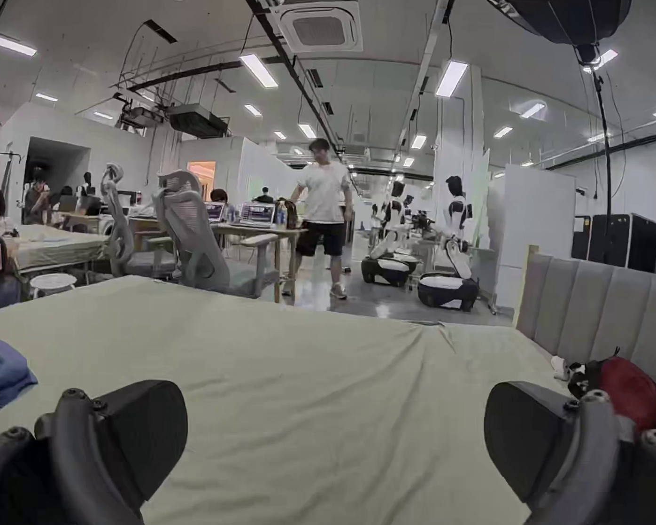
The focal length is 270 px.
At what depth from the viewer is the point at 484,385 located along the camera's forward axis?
584 millimetres

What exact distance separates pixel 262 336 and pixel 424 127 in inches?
294.84

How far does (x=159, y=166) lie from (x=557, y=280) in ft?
29.194

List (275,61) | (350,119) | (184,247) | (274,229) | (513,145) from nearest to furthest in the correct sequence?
1. (184,247)
2. (274,229)
3. (275,61)
4. (513,145)
5. (350,119)

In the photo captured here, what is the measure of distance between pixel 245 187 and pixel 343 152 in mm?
3273

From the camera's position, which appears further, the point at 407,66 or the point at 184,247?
the point at 407,66

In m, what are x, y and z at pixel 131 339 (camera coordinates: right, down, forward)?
(-0.571, 0.228, 0.626)

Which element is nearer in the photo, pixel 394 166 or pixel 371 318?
pixel 371 318

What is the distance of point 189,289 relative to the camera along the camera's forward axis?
1.183 m

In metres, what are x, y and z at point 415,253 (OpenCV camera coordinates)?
(1.429, -0.140, 4.202)

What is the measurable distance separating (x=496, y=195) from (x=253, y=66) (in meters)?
4.293

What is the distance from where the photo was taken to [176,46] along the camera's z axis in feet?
14.879

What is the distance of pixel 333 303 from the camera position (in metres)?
2.875

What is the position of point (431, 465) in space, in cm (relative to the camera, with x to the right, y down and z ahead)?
(17.0, 34.6, 34.6)

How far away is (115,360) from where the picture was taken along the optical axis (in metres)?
0.504

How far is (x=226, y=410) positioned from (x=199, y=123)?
750.7 cm

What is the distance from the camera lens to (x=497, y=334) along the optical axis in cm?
92.5

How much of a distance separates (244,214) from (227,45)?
543.1 cm

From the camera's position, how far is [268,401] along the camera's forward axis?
50.4 centimetres

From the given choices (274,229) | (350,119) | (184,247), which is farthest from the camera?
(350,119)

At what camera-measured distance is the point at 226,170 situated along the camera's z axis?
6.820m

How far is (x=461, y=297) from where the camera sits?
2742 mm

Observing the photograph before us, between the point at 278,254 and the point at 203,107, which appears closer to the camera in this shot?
the point at 278,254
